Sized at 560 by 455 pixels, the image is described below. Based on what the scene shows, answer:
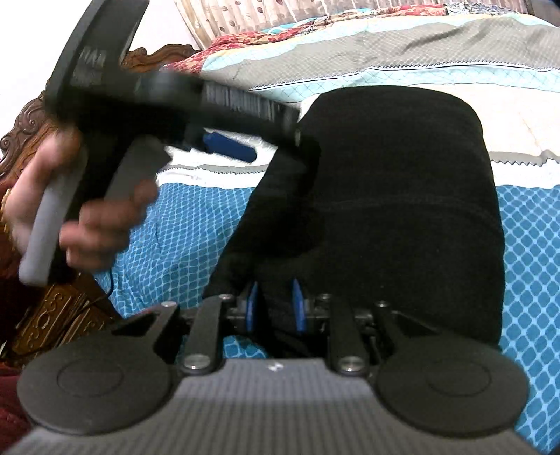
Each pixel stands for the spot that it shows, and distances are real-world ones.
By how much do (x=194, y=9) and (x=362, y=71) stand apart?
134.8 cm

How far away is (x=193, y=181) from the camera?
48.5cm

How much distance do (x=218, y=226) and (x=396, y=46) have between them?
597 millimetres

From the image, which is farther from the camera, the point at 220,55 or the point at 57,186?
the point at 220,55

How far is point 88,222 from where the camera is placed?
0.120 meters

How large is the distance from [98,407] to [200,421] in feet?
0.073

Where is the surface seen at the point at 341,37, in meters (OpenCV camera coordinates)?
(0.190, -0.562, 0.607)

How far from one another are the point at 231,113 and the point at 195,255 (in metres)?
0.241

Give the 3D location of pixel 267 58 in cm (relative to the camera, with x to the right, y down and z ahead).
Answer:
(-3.2, -56.1, 73.9)

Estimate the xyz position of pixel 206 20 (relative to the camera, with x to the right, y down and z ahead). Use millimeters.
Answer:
(-431, -1261, 1180)

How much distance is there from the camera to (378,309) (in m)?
0.088

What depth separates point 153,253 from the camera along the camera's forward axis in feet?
1.177

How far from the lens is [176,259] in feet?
1.079

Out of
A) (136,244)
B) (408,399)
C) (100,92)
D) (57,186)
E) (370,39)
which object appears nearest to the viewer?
(408,399)

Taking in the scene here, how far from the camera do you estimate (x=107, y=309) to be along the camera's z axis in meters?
0.704

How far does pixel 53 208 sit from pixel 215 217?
0.850 feet

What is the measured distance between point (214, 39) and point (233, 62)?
73.3 cm

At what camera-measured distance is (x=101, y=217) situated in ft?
0.409

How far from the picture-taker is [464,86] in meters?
0.347

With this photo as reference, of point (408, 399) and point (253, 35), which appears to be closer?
point (408, 399)

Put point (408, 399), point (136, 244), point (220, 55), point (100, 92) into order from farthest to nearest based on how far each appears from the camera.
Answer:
1. point (220, 55)
2. point (136, 244)
3. point (100, 92)
4. point (408, 399)

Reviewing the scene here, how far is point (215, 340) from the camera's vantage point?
0.217 feet

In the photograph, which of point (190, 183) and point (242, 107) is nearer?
point (242, 107)
